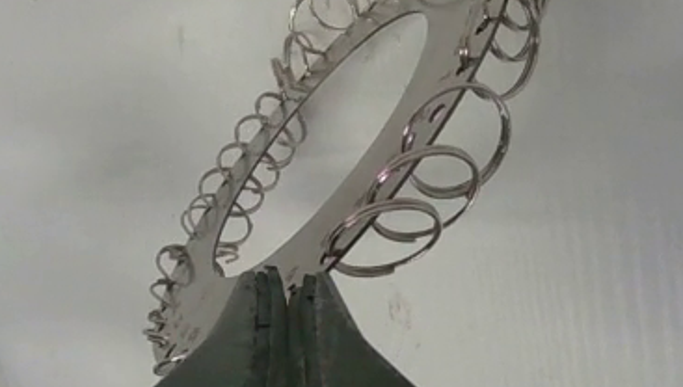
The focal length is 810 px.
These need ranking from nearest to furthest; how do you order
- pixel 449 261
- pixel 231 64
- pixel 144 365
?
pixel 449 261 → pixel 231 64 → pixel 144 365

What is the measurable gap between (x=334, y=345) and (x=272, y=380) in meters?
0.01

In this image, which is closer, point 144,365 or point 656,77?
point 656,77

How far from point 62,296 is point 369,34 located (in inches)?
11.02

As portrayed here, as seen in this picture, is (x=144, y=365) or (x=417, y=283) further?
(x=144, y=365)

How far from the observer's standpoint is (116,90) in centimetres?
36.3

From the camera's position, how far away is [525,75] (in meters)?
0.23

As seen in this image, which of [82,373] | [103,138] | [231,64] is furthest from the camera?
[82,373]

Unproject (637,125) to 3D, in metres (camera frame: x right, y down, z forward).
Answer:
(0.079, -0.018, 0.219)

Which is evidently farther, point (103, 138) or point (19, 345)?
point (19, 345)

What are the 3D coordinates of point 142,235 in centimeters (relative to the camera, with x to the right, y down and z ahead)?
(-9.6, 2.0, 38.3)

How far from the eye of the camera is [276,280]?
0.437 ft

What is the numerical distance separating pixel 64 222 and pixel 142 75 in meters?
0.12

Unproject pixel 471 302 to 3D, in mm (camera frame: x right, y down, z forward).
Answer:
(43, 36, 271)

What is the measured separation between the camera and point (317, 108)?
0.950 ft

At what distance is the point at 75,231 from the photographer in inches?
16.56

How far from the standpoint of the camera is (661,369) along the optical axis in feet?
0.77

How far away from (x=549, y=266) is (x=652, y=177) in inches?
1.71

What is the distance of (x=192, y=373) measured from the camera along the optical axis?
0.302 ft

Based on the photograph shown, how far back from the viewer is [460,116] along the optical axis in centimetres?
25.3

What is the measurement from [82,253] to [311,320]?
1.118 ft

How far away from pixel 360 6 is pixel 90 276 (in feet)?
0.78

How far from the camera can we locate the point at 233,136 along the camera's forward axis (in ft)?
1.06
